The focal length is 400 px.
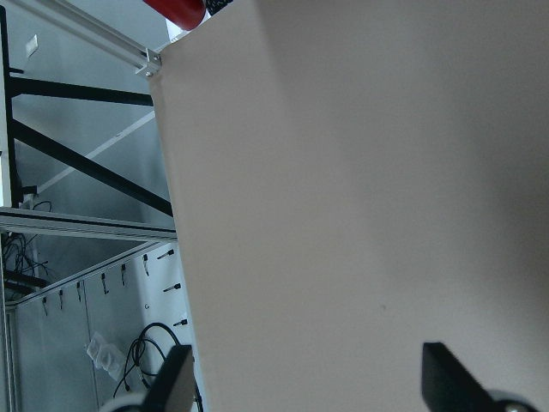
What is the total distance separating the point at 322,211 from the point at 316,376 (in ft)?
0.592

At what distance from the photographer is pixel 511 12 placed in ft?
1.327

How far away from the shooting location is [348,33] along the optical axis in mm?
501

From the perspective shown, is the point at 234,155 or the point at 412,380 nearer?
the point at 412,380

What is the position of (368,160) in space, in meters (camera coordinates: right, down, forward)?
(0.105, -0.054, 0.450)

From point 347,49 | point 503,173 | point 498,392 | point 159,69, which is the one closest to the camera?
point 498,392

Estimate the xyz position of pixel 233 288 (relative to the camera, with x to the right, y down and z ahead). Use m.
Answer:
(-0.052, 0.102, 0.505)

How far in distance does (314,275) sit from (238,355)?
0.138 meters

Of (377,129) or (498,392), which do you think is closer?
(498,392)

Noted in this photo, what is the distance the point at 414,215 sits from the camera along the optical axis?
0.410 meters

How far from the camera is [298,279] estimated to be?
0.462m

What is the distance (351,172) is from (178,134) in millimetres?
297

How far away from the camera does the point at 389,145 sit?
44.1 cm

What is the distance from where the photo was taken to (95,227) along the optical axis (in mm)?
1051

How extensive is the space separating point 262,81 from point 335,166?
17.8 centimetres

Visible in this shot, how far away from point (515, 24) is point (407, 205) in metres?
0.211

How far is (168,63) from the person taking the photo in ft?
2.197

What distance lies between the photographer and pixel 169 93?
65.4 cm

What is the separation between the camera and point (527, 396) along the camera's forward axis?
33.0 cm

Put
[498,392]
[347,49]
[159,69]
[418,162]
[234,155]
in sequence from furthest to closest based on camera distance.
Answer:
[159,69]
[234,155]
[347,49]
[418,162]
[498,392]

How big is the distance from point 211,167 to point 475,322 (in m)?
0.380

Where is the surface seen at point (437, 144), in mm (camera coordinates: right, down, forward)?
(169, -66, 414)
